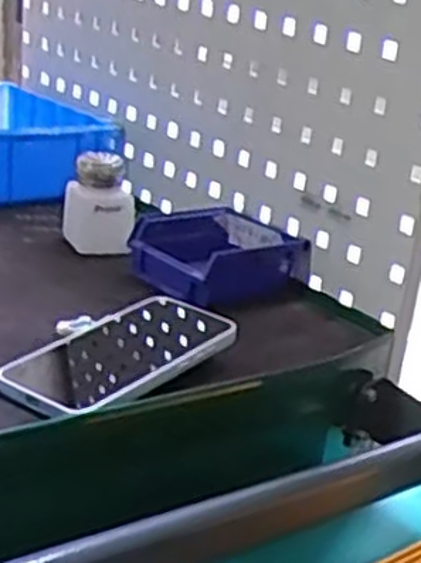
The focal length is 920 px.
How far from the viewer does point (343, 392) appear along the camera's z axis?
670 millimetres

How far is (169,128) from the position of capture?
0.889 metres

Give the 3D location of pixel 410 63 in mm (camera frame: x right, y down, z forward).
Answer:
(138, -148, 647)

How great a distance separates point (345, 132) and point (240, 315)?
159 mm

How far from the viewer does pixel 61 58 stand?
1.029 metres

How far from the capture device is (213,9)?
0.811 m

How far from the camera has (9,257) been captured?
2.500 ft

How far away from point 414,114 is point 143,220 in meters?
0.240

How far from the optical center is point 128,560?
492 millimetres

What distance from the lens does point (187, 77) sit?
2.824 feet

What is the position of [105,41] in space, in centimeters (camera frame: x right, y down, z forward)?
(-10.1, -23.1, 94.9)

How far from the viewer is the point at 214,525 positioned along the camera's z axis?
1.702ft

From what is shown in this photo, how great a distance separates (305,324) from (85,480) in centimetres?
22.9

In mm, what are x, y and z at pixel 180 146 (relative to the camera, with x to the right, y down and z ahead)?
(-26, -123, 884)

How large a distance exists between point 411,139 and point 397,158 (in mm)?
18

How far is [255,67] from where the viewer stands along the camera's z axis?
2.517 feet

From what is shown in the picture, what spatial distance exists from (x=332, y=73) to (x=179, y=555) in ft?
1.248
